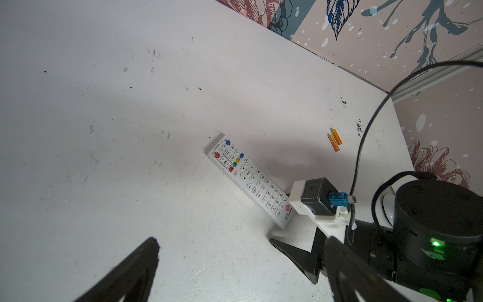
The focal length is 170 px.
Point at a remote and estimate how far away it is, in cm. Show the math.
Pixel: (251, 183)
Edges: (242, 190), (262, 171)
Apparent size = √((262 - 242)² + (190 - 171)²) = 28 px
Real size ≈ 4.9 cm
Distance = focal length · real size / apparent size = 170 · 4.9 / 28 = 29.8 cm
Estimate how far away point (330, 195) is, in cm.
20.5
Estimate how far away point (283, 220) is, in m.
0.294
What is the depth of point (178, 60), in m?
0.327
